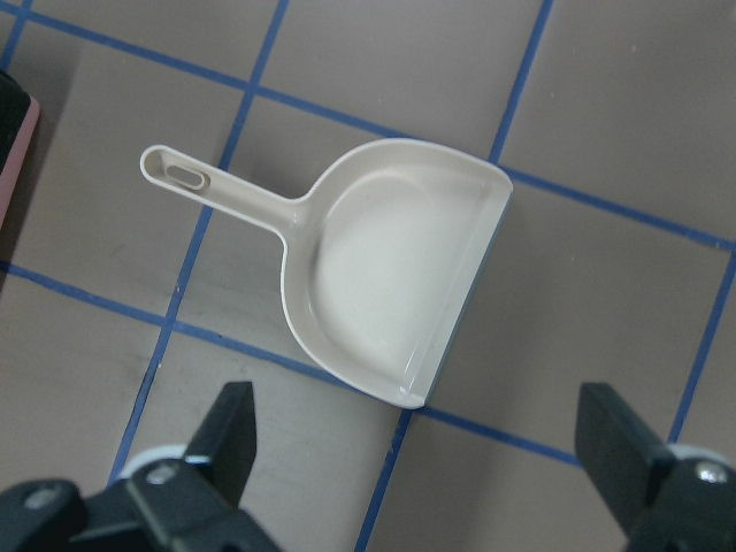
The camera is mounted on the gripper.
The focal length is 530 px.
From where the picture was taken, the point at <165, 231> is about 20.0 inches away.
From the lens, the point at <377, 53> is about 20.8 inches away.
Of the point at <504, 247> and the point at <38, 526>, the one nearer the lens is the point at <38, 526>.
